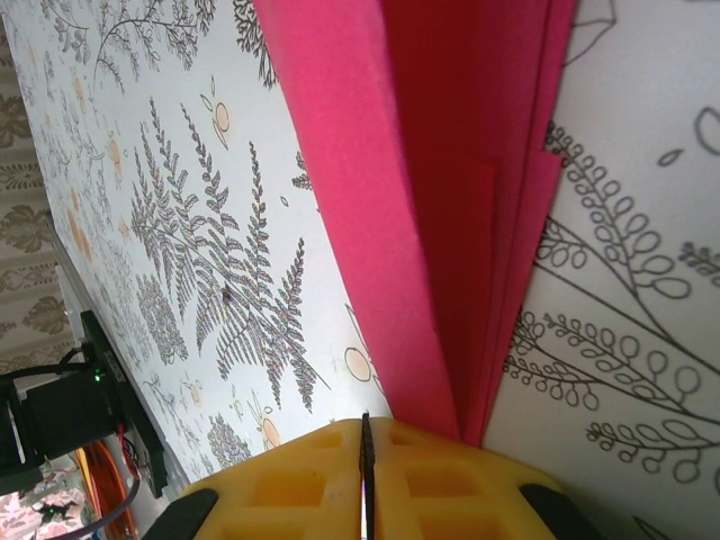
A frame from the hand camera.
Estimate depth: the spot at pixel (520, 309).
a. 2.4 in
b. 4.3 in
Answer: a.
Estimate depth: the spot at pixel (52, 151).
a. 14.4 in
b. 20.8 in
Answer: a.
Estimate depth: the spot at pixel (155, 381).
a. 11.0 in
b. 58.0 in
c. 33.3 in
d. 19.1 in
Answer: a.
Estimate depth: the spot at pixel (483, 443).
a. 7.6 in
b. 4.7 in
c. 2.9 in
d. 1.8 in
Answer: c.
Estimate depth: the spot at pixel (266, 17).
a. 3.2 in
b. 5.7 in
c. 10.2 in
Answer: a.
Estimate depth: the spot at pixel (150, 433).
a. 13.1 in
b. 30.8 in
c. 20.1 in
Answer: a.
